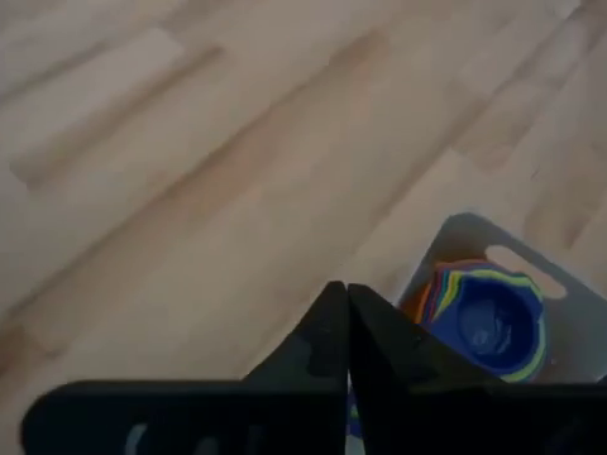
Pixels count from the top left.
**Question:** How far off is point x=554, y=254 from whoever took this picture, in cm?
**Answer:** 35.5 cm

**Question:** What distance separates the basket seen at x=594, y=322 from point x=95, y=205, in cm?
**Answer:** 35.1 cm

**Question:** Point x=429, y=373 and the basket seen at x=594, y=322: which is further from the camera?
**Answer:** the basket seen at x=594, y=322

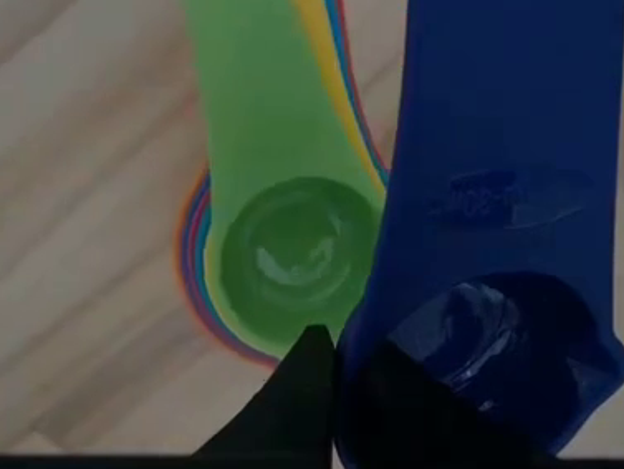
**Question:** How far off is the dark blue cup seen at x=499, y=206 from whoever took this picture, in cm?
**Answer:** 9.2 cm

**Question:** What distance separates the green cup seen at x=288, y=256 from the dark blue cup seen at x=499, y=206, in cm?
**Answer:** 12.2 cm

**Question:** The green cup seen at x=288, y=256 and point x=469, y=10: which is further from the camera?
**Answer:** the green cup seen at x=288, y=256

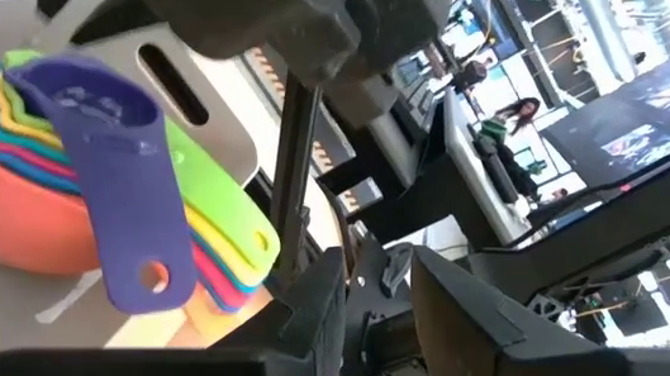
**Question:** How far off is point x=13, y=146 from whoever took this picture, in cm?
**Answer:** 15.5 cm

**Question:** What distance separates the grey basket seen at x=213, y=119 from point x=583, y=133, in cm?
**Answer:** 88.4 cm

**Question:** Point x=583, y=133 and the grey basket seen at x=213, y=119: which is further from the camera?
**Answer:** point x=583, y=133

